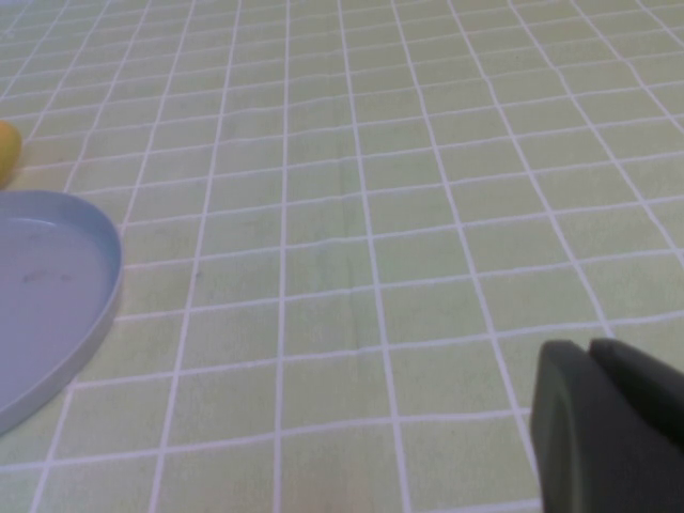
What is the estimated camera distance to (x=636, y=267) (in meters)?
0.329

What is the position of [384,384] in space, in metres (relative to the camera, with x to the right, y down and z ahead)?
(0.020, 0.052, 0.293)

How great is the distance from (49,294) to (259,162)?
15.7 cm

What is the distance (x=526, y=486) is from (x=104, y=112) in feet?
1.384

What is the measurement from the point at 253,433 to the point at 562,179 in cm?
23.5

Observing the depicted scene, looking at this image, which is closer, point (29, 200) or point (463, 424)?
point (463, 424)

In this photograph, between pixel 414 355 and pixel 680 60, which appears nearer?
pixel 414 355

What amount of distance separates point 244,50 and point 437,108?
202mm

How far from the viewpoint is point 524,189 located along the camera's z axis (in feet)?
1.260

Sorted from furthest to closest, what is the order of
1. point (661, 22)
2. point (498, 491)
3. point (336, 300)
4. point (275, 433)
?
point (661, 22) > point (336, 300) > point (275, 433) > point (498, 491)

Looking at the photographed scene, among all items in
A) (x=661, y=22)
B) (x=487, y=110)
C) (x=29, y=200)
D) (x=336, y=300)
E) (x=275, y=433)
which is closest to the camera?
(x=275, y=433)

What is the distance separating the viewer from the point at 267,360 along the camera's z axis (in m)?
0.311

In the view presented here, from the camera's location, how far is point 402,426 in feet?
0.907

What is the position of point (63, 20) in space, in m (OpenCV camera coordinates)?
(-0.282, -0.255, 0.667)

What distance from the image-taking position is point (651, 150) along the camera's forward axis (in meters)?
0.398

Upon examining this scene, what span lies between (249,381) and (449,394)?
0.302 ft

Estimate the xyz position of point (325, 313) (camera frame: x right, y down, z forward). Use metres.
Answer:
(-0.007, 0.022, 0.329)

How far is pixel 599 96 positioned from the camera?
1.472 feet

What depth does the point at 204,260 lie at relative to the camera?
0.370 metres

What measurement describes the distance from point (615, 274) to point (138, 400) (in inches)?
9.42

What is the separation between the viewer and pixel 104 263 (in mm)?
370

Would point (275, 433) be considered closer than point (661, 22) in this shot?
Yes

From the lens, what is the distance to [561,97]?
17.87 inches
